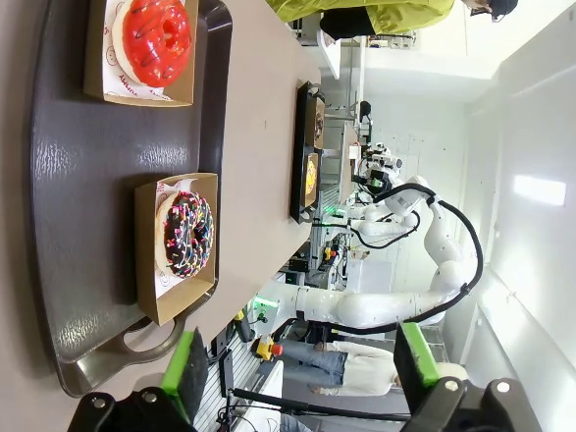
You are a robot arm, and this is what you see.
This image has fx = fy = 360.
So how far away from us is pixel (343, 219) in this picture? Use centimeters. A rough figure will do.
294 centimeters
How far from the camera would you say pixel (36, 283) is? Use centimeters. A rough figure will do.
21 centimeters
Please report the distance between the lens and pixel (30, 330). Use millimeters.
206 millimeters
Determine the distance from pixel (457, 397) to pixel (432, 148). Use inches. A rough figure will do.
193 inches
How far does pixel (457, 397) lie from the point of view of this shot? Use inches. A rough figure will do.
3 inches
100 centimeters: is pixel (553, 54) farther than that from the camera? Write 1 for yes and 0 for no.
1
